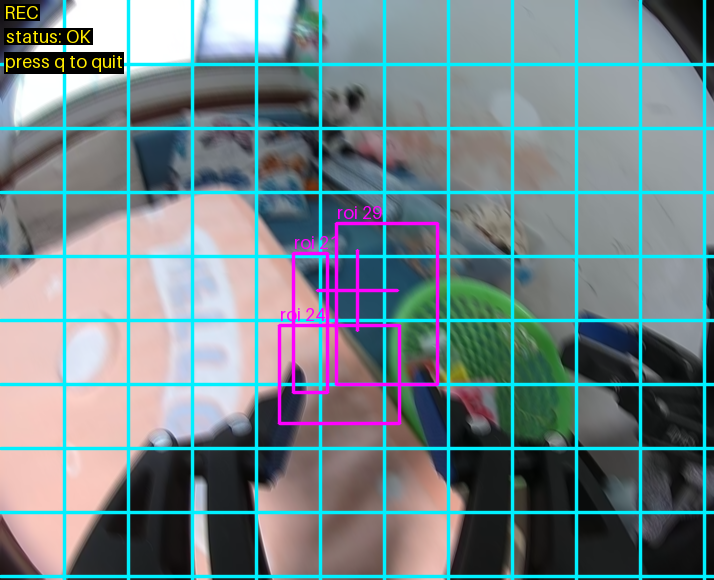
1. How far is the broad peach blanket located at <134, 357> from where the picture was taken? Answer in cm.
19.4
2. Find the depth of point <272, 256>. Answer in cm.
32.8
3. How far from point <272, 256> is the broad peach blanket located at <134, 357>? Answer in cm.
20.3
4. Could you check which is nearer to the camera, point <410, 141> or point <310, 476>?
point <310, 476>
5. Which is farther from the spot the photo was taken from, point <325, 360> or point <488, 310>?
point <488, 310>
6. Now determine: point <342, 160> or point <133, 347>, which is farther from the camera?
point <342, 160>
